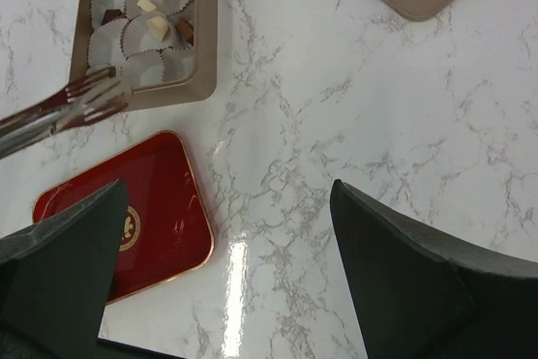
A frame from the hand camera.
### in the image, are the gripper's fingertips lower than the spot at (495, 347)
No.

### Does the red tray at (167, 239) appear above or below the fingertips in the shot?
In the shot, the red tray at (167, 239) is below the fingertips.

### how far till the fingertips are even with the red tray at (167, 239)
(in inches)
About 4.5 inches along the axis.

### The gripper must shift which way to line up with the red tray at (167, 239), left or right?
Should be left.

